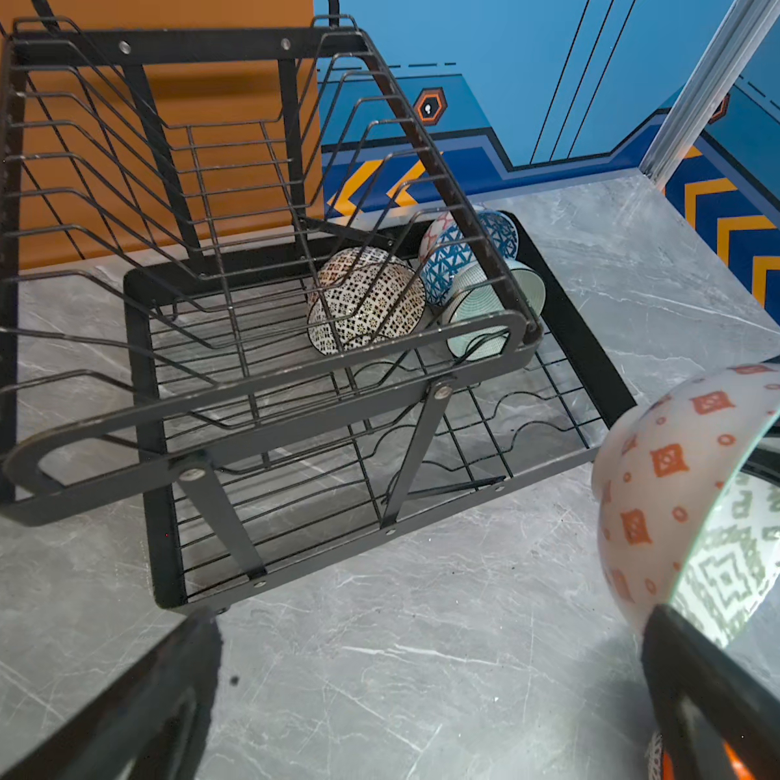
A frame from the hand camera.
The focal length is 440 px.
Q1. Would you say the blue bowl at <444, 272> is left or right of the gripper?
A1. right

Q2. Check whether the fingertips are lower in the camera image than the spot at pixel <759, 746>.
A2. no

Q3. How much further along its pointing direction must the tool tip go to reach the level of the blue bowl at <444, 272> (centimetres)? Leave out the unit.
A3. 37.6

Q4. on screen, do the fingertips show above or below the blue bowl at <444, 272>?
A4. below

